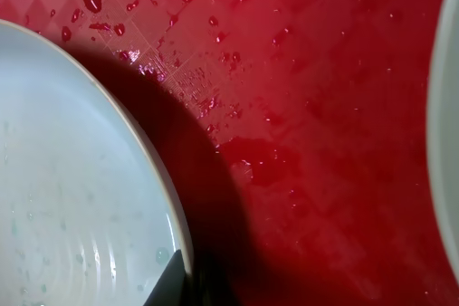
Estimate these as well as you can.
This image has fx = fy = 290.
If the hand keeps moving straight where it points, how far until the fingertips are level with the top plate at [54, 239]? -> About 0.021 meters
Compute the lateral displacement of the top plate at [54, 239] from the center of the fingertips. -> Left by 0.056 meters
